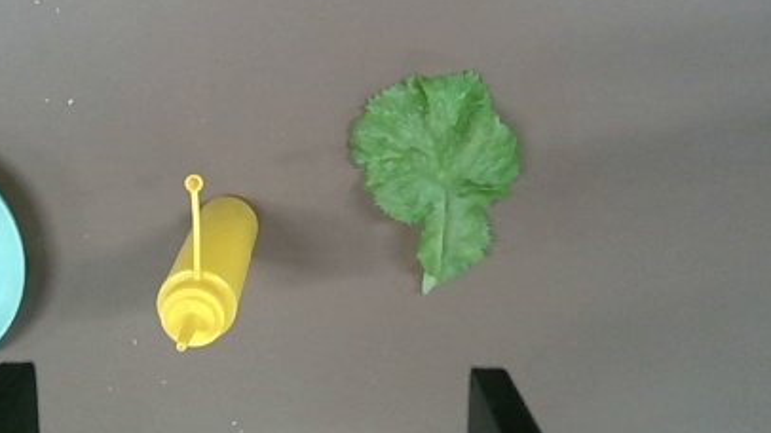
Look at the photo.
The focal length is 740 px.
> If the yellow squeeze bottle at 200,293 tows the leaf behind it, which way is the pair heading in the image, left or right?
left
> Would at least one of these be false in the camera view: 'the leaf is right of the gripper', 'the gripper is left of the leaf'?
no
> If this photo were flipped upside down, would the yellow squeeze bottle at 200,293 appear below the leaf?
no
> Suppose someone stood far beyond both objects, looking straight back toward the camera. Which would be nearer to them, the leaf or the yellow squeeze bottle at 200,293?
the leaf
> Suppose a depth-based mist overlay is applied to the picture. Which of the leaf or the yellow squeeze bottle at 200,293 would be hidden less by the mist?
the yellow squeeze bottle
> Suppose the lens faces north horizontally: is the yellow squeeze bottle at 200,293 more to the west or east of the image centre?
west
